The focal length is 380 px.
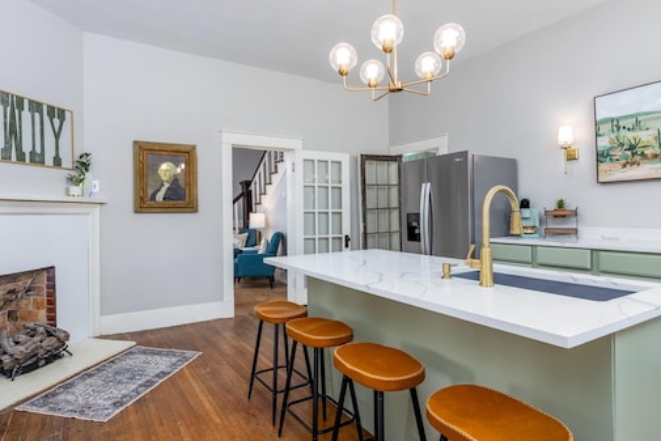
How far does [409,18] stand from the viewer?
11.7 feet

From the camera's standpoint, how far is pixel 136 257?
3978mm

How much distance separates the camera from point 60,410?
2.36 metres

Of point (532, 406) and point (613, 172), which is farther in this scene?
point (613, 172)

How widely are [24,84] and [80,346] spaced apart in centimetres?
233

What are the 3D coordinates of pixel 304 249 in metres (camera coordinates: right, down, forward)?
(-0.36, 0.38, 5.12)

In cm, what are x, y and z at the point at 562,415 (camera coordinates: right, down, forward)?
(76, 64, 130)

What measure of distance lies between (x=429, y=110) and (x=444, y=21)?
1.51 metres

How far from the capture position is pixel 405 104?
5465 mm

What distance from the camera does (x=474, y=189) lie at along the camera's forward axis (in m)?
3.75

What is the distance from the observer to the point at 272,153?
7.67m

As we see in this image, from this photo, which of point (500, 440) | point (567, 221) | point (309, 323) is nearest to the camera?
point (500, 440)

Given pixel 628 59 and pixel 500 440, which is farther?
pixel 628 59

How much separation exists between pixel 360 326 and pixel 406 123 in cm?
388

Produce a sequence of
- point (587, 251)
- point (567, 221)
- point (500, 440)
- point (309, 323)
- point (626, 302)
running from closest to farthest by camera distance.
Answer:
point (500, 440) → point (626, 302) → point (309, 323) → point (587, 251) → point (567, 221)

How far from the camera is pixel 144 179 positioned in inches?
157

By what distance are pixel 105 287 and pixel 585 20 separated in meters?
5.18

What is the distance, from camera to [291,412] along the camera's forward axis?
2.21 m

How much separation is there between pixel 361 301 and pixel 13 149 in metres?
3.06

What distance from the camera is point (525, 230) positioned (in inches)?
149

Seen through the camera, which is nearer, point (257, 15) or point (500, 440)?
point (500, 440)

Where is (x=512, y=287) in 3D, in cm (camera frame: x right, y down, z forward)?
(75, 28, 163)

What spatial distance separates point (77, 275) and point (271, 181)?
4472mm
